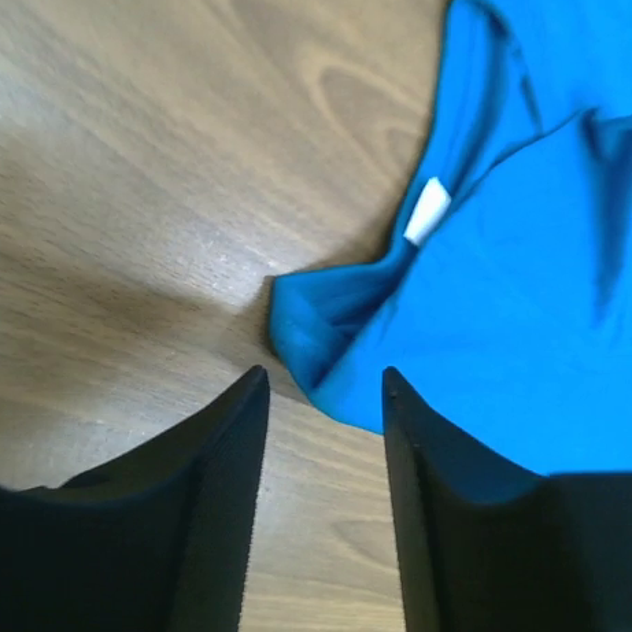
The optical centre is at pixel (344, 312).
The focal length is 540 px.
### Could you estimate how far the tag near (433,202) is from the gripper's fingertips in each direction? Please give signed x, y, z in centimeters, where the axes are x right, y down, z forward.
(4.1, -6.1, 5.7)

